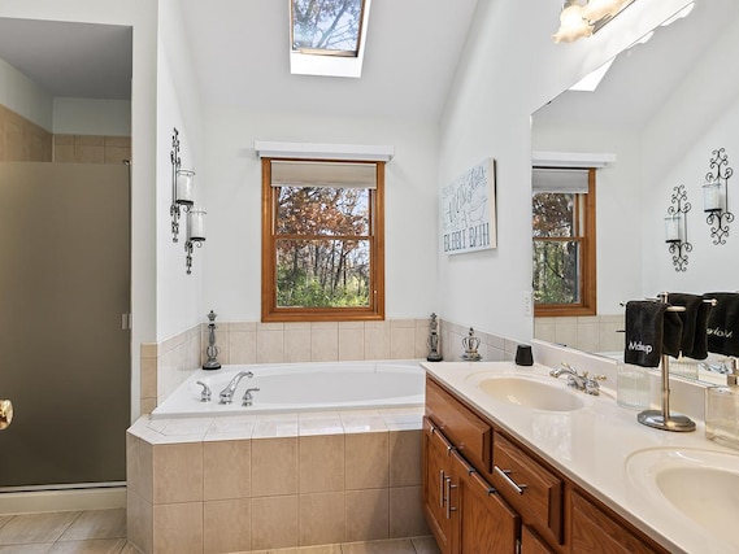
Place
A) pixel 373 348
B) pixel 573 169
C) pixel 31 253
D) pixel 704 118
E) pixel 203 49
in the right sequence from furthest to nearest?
pixel 373 348
pixel 203 49
pixel 31 253
pixel 573 169
pixel 704 118

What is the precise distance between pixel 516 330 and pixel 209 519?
1666 mm

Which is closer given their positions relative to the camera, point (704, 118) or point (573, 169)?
point (704, 118)

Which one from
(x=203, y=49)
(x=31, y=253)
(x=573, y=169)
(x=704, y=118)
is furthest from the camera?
(x=203, y=49)

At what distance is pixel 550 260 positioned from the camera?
197 centimetres

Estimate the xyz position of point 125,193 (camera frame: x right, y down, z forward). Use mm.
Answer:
(-1307, -444, 2307)

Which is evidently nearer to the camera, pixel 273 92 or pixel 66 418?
pixel 66 418

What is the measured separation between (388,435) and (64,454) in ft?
5.82

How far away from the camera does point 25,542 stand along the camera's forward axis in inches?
76.5

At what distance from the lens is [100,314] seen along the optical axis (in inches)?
91.1

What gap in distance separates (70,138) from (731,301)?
3.65m

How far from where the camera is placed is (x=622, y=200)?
1.58 m

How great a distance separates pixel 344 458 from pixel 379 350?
145 cm

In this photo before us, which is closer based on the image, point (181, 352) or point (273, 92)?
point (181, 352)

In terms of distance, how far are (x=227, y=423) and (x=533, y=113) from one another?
204 cm

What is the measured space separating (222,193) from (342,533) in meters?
2.35

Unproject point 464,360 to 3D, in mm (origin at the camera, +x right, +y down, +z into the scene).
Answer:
(549, 486, 2597)

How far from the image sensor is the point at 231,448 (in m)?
1.88

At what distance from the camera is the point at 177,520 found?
6.00ft

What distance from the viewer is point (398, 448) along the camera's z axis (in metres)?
2.02

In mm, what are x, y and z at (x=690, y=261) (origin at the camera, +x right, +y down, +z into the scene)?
(930, -45, 1318)

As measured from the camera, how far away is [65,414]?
2310mm

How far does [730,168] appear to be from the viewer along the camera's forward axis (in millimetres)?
1197
